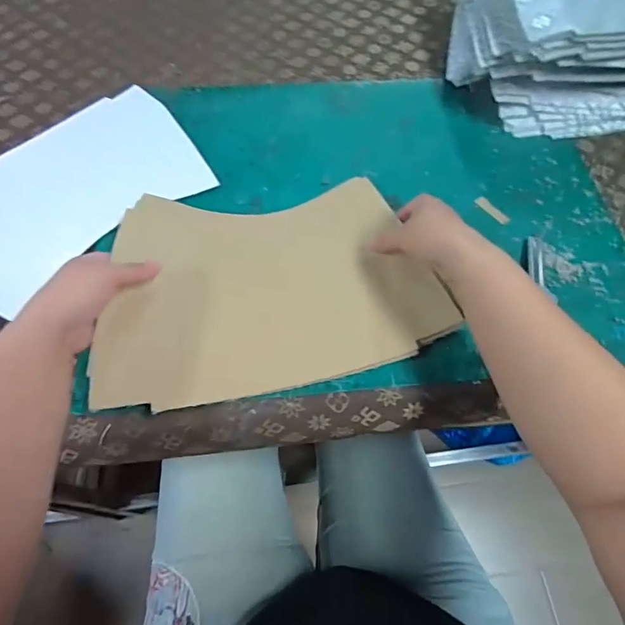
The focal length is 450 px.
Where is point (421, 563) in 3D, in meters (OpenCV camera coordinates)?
(0.117, 0.270, 0.480)

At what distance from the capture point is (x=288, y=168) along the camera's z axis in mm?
544

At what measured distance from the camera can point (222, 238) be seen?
478 millimetres

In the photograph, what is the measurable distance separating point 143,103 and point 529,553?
47.22 inches

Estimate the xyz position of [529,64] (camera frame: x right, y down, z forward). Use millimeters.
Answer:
(256, -293, 527)

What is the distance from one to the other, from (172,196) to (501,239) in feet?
1.239

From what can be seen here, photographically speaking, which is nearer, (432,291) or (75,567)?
(432,291)

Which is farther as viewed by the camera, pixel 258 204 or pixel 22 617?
pixel 22 617

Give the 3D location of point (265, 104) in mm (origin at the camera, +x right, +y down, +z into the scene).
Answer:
(-63, -280, 602)

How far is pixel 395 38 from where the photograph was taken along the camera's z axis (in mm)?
679

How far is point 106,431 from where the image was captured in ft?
1.312

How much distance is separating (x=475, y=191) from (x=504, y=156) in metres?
0.079

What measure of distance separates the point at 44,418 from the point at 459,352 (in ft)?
1.177

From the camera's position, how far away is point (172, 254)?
0.460 meters

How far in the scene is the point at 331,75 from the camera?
641 millimetres

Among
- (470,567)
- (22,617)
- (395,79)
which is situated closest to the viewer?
(470,567)

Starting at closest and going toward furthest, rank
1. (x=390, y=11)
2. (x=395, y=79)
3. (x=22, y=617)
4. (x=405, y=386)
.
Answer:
(x=405, y=386), (x=395, y=79), (x=390, y=11), (x=22, y=617)

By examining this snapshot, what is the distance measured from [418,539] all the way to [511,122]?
525 millimetres

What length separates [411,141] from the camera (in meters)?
0.572

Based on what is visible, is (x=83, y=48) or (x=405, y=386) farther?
(x=83, y=48)

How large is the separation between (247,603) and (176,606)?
72 mm

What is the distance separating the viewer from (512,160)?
56.6 centimetres

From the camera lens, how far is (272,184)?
20.96 inches
